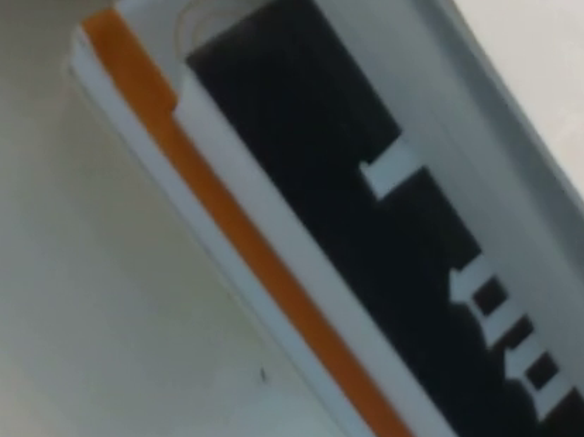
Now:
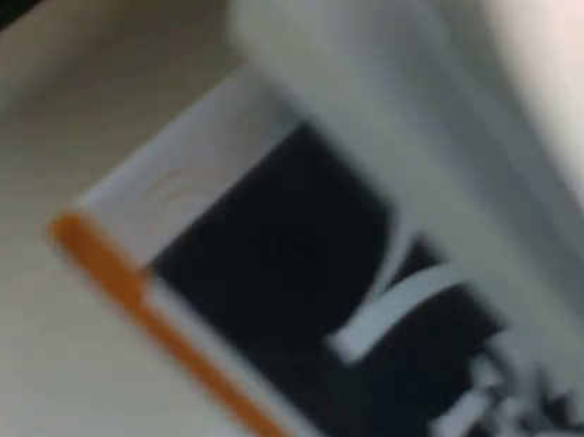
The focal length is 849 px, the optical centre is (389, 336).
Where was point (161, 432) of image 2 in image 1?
[168, 310]
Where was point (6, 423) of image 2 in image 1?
[11, 278]
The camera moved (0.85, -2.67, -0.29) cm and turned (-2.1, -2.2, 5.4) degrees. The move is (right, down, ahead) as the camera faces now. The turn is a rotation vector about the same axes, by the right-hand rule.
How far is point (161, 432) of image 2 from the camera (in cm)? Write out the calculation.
In image 1: (168, 310)
Lens distortion: small
Without the rotation = (168, 310) rotated by (2.1, 2.2, -5.4) degrees = (199, 298)
Disparity in y = 298 - 432 = -134 px
Pixels from centre = 298 - 336 = -38 px
Depth = (focal length * move down - pixels from centre * move ahead) / disparity = (849 * (-2.67) - (-38) * (-0.29)) / (-134) = (-2266.83 - 11.02) / (-134) = -2277.85 / (-134) = 17.0 cm
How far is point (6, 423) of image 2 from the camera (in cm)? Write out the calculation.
In image 1: (11, 278)
Lens distortion: small
Without the rotation = (11, 278) rotated by (2.1, 2.2, -5.4) degrees = (43, 282)
Disparity in y = 282 - 423 = -141 px
Pixels from centre = 282 - 336 = -54 px
Depth = (focal length * move down - pixels from centre * move ahead) / disparity = (849 * (-2.67) - (-54) * (-0.29)) / (-141) = (-2266.83 - 15.66) / (-141) = -2282.49 / (-141) = 16.2 cm
